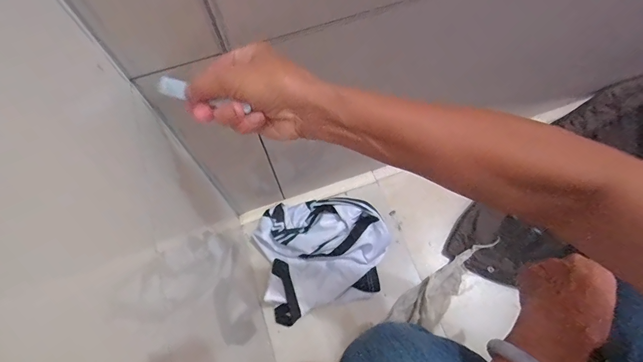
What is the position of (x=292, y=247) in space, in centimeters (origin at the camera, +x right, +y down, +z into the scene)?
(-5.3, 12.1, 61.9)

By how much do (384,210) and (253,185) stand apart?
26.9 cm

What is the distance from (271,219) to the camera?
2.130 feet

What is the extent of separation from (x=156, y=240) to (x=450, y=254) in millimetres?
533

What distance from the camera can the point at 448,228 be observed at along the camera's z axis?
0.648 metres

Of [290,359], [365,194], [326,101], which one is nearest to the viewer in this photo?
[326,101]

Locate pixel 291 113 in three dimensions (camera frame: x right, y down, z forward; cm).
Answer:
(-2.4, -5.3, 26.9)

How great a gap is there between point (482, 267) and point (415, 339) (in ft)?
1.222

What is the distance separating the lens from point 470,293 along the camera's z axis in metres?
0.619

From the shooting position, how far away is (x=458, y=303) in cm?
61.2

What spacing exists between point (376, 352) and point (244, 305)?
1.185ft

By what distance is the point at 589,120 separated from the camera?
75.9cm

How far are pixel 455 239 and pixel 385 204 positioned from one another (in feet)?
0.483

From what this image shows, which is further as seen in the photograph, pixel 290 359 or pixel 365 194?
pixel 365 194

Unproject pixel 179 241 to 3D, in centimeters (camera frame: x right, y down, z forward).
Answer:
(-25.2, 10.8, 60.5)

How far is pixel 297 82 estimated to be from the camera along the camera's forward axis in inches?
10.15

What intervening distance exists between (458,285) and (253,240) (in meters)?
0.387

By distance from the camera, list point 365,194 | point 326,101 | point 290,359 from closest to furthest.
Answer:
point 326,101 < point 290,359 < point 365,194

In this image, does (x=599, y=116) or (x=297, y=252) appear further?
(x=599, y=116)

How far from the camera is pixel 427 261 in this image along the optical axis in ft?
2.158

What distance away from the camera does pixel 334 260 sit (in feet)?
1.992

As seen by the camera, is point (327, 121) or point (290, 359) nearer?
point (327, 121)

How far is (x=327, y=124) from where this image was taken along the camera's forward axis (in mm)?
271
